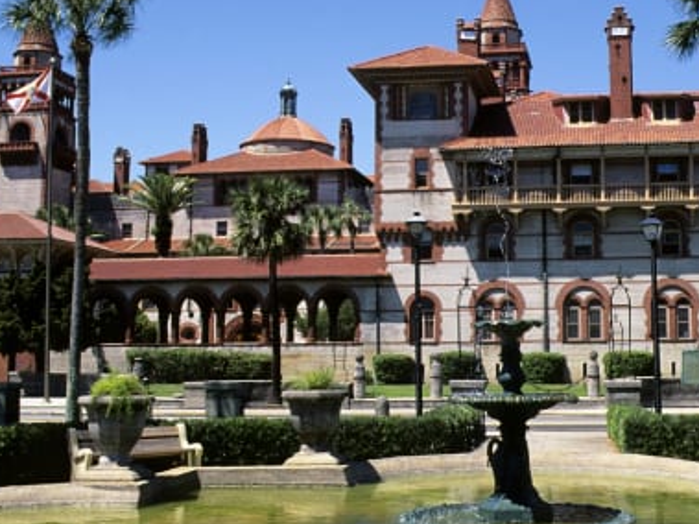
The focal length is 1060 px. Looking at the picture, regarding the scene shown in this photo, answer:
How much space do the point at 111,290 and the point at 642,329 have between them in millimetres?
26037

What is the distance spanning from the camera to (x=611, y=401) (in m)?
26.8

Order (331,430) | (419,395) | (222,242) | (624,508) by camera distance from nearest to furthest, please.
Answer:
(624,508), (331,430), (419,395), (222,242)

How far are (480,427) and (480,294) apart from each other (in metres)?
27.2

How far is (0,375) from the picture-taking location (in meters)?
56.2

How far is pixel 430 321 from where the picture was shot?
164 ft

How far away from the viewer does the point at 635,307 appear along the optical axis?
4788cm

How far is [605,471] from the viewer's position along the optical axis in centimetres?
1976

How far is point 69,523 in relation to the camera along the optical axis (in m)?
15.4

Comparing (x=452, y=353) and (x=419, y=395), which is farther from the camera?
(x=452, y=353)

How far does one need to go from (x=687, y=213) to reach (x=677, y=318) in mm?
4886

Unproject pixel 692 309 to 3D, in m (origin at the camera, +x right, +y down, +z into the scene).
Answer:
(15.71, 2.17, 47.28)

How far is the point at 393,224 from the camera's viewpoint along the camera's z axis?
5052cm

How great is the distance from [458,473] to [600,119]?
112 feet

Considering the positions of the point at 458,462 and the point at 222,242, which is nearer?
the point at 458,462

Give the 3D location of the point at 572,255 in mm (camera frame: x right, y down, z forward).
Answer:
(10430, -295, 48749)

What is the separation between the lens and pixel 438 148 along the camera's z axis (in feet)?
164

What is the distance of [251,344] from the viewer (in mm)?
51003

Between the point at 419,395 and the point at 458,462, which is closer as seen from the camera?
the point at 458,462

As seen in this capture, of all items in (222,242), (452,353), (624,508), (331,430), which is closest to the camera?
(624,508)

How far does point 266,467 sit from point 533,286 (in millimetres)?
31555

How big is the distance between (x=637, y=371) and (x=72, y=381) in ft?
84.8

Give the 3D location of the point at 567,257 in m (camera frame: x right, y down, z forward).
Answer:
(10.16, -0.21, 48.72)
